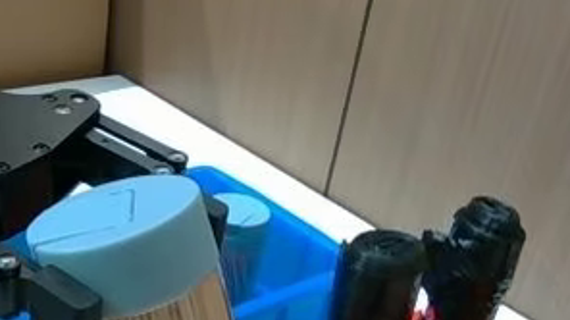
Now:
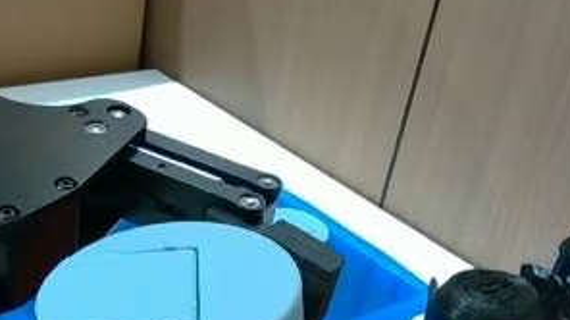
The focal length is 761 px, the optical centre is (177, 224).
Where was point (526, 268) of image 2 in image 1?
[427, 233]
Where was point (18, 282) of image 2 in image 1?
[7, 222]
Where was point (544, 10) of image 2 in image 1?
[457, 17]
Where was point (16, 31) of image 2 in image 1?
out of view
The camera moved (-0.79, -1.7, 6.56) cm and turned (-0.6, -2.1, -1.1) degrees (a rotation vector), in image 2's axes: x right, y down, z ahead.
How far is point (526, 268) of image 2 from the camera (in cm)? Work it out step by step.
Match in image 1: (427, 233)
Lens distortion: small
With the camera's turn undone = (427, 233) rotated by (0.6, 2.1, 1.1) degrees = (458, 230)
Parallax in x = 458 - 526 = -68 px
Pixels from centre = 458 - 177 = 281 px
Depth = (focal length × move right - pixels from centre × move ahead) / parallax = (761 × (-0.79) - 281 × 6.56) / (-68) = (-601.19 - 1843.36) / (-68) = -2444.55 / (-68) = 35.9 cm
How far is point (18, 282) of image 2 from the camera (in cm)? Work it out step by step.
Match in image 1: (7, 222)
Lens distortion: small
With the camera's turn undone = (7, 222) rotated by (0.6, 2.1, 1.1) degrees = (36, 211)
Parallax in y = 211 - 282 = -71 px
Pixels from centre = 211 - 224 = -13 px
Depth = (focal length × move down - pixels from centre × move ahead) / parallax = (761 × (-1.7) - (-13) × 6.56) / (-71) = (-1293.7 - (-85.28)) / (-71) = -1208.42 / (-71) = 17.0 cm
